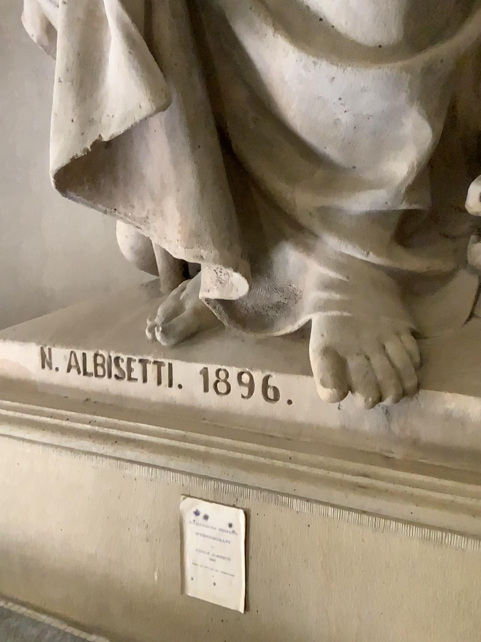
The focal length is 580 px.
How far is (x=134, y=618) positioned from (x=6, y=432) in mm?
510

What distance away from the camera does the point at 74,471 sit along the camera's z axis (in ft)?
4.21

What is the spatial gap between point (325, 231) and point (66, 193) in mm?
498

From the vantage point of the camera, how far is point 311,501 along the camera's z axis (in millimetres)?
1041

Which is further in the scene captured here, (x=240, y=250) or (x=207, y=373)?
(x=207, y=373)

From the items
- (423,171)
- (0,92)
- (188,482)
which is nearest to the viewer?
(423,171)

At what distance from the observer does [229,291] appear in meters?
1.12

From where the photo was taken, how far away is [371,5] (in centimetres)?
86

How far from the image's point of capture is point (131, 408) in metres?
1.29

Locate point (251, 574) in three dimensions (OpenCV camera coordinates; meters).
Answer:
(0.02, 0.48, 1.12)

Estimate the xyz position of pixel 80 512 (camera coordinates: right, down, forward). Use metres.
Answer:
(-0.36, 0.42, 1.29)

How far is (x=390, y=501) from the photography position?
982 mm

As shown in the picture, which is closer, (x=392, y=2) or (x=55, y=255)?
(x=392, y=2)

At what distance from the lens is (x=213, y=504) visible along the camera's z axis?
1133 mm

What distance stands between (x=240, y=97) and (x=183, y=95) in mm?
154

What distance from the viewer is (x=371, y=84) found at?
91cm

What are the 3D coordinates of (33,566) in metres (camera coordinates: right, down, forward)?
(-0.49, 0.58, 1.38)

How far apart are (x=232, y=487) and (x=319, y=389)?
26 centimetres

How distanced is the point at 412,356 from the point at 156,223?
1.75ft

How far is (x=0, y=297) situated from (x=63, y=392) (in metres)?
1.05

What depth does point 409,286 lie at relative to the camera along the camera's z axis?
1191mm

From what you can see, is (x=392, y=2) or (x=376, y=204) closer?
(x=392, y=2)

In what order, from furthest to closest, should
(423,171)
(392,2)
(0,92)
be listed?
(0,92)
(423,171)
(392,2)
